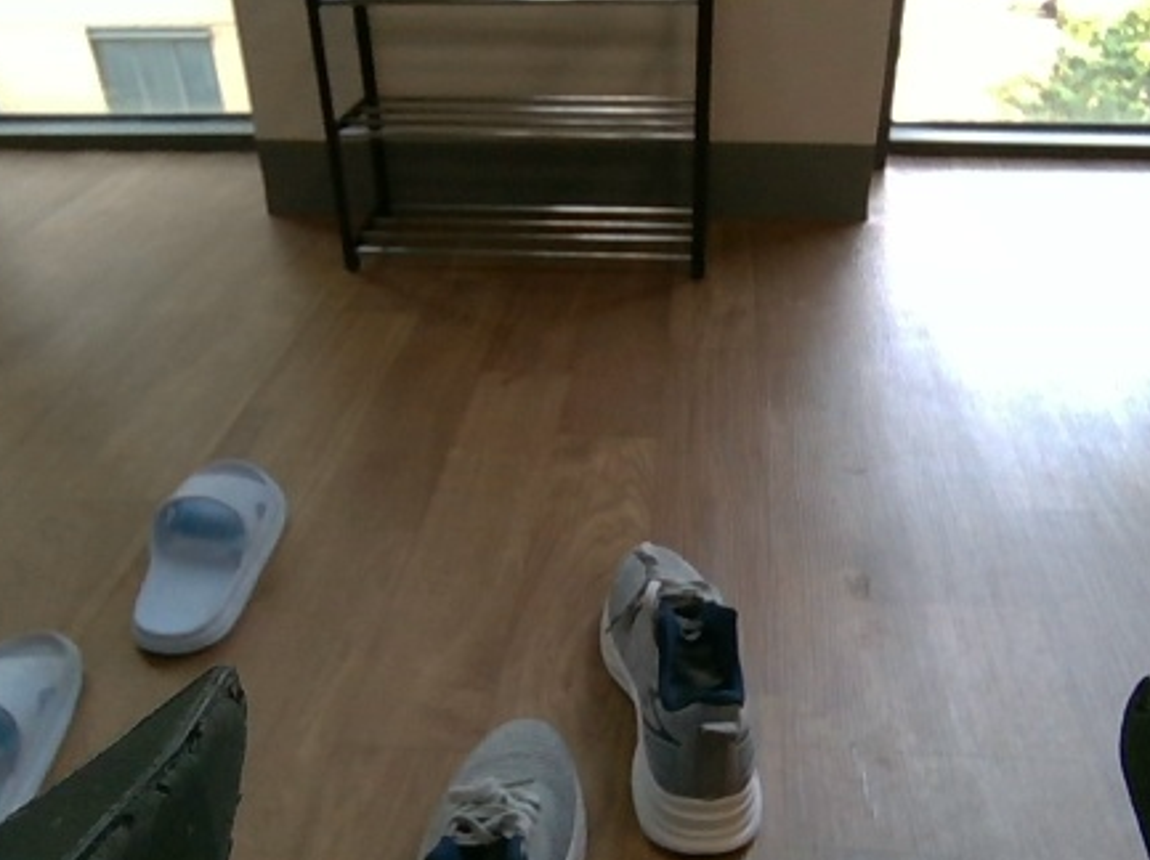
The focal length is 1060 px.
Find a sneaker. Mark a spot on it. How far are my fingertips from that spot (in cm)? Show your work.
Where the fingertips would meet: at (681, 704), depth ≈ 10.0 cm
Sneaker: at (665, 633), depth ≈ 68.3 cm
Forward = object depth − fingertip depth = 68.3 − 10.0 = 58.3 cm
Right of the fingertips ≈ 3.5 cm
Down from the fingertips ≈ 8.5 cm
Distance = √(forward² + right² + down²) = √(58.3² + 3.5² + 8.5²) = 59.0 cm
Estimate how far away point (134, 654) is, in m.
0.842
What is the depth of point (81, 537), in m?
0.967
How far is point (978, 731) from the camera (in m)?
0.760
